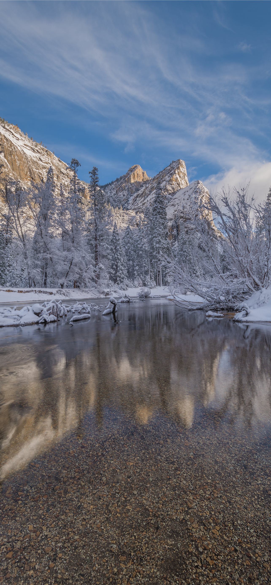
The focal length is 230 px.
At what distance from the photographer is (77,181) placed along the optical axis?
34.2 metres

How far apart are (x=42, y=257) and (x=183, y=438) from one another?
29.0 m

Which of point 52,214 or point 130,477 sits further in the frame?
point 52,214

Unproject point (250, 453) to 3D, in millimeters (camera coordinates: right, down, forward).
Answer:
(1015, 1422, 2018)

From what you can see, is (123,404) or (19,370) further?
(19,370)

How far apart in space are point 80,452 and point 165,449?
0.76 meters

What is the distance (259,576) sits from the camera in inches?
42.8

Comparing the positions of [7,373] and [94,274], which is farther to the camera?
[94,274]

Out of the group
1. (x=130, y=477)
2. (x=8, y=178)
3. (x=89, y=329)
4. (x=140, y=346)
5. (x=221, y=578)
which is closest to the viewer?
(x=221, y=578)

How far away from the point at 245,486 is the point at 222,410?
1.16 m

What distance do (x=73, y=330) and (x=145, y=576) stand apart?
825 cm

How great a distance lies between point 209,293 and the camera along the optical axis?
40.7ft

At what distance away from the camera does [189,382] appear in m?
3.68

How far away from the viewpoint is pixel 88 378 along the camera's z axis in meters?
3.90

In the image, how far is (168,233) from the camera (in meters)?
49.7

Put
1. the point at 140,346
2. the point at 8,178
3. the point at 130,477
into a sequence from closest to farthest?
the point at 130,477, the point at 140,346, the point at 8,178

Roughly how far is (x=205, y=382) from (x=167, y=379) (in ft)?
1.98

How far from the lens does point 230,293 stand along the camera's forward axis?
39.7 feet

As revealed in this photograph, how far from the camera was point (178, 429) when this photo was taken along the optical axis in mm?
2414

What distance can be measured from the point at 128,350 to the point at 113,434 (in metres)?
3.36

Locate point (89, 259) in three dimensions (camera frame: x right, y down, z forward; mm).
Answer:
(-6341, -4484, 31469)

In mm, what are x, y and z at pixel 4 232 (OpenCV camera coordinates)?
(-16280, -7493, 28359)

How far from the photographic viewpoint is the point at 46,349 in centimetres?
606
